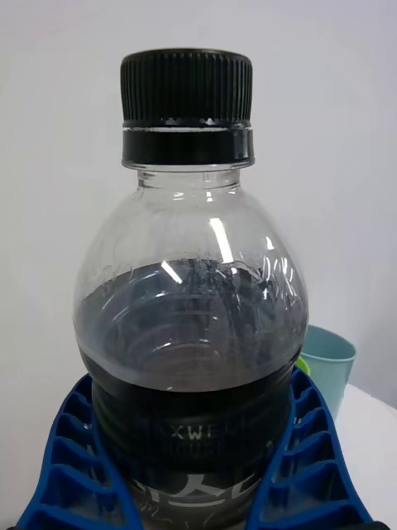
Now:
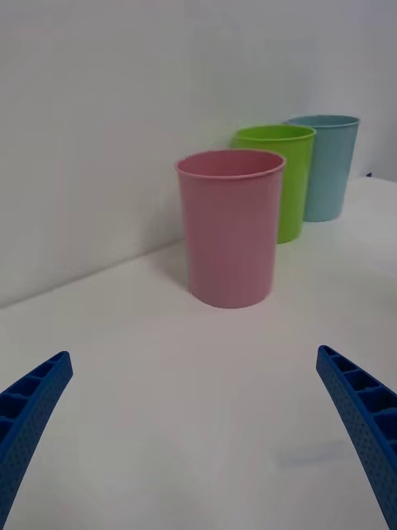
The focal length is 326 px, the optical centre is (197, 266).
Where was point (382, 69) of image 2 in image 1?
[364, 281]
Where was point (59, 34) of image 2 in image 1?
out of view
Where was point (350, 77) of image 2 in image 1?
[335, 287]
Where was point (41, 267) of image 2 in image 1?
out of view
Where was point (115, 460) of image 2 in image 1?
out of view
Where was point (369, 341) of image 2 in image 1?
out of view
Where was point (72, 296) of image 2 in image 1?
out of view
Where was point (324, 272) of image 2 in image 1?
out of view
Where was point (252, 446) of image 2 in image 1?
out of view
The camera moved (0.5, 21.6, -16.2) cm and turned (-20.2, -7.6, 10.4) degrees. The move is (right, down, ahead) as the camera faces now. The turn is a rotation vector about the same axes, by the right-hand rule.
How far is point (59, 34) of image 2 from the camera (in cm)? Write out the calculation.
In image 1: out of view, so can't triangulate
Estimated depth ≈ 47.5 cm
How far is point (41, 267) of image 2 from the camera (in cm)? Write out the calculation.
In image 1: out of view, so can't triangulate
Estimated depth ≈ 60.5 cm
